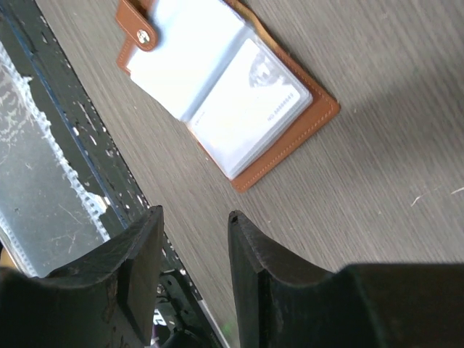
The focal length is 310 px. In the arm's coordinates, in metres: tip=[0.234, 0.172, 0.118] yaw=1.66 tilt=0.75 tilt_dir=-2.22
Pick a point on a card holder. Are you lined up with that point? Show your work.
Card holder: pixel (141, 34)
Spot straight below the gripper: (277, 156)
Gap right in the picture: about -0.103 m
Gap up in the picture: about 0.083 m
Picture right, in the arm's axes = (cos(yaw), sin(yaw)) = (cos(1.66), sin(1.66)) = (-0.089, 0.996)
Picture up, in the arm's axes = (-sin(yaw), cos(yaw)) = (-0.996, -0.089)
Move = gap right * picture right + gap up * picture up = -0.103 * (-0.089, 0.996) + 0.083 * (-0.996, -0.089) = (-0.074, -0.110) m
Target = tip + move = (0.234, 0.172) + (-0.074, -0.110) = (0.160, 0.062) m
Distance to move = sqrt((-0.074)^2 + (-0.110)^2) = 0.133 m
Lined up (within 0.02 m)? 0.133 >= 0.02, so no
